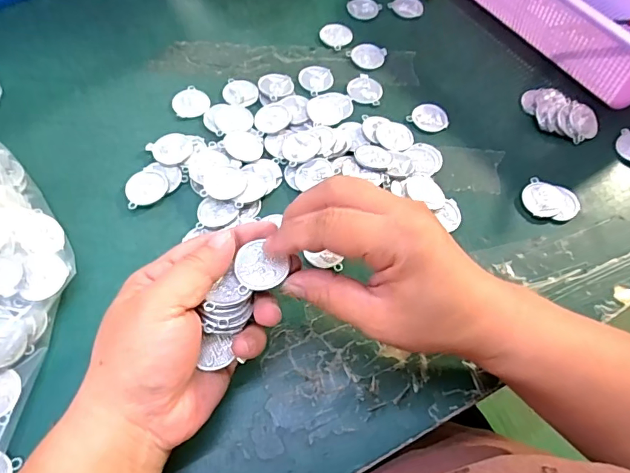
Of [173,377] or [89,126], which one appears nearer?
[173,377]

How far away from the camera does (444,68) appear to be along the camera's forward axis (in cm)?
41.6

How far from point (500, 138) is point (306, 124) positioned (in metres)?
0.16

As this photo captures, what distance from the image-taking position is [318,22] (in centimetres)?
43.5

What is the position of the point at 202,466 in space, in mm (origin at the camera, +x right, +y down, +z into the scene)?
(-61, 125, 252)

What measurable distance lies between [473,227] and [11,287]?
11.86 inches

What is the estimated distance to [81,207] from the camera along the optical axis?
325 mm

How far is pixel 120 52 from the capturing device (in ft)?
1.33

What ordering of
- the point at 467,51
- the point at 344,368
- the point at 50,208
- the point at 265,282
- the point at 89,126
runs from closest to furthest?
the point at 265,282 < the point at 344,368 < the point at 50,208 < the point at 89,126 < the point at 467,51

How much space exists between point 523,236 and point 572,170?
80mm

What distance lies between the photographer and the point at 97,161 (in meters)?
0.35

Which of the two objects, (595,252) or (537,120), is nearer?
(595,252)

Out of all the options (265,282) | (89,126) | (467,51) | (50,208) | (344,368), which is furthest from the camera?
(467,51)

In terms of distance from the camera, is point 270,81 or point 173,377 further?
point 270,81

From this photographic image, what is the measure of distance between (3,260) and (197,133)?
15.8 centimetres

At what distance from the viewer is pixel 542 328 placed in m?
0.23

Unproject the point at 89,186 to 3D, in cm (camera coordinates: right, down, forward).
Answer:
(-16.3, -3.6, 33.4)

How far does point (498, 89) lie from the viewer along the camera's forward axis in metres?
0.41

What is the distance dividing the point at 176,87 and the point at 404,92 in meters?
0.19

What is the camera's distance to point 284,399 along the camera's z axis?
27.4 centimetres

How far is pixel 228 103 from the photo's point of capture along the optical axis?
0.38m

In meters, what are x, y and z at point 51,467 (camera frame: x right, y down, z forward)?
(-0.110, 0.096, 0.193)
